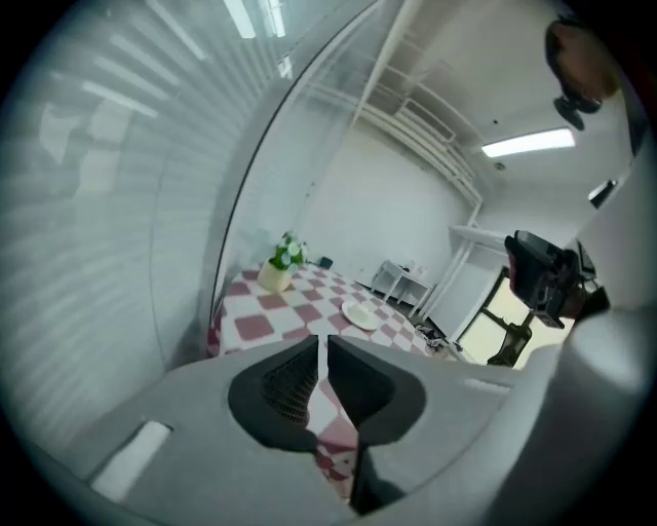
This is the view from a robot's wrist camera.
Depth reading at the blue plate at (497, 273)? Not in frame.
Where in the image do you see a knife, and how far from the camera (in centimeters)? Not in view.
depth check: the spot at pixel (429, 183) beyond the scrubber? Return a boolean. No scrubber visible.
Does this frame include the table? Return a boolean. True
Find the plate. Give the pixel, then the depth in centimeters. (360, 315), 57 cm
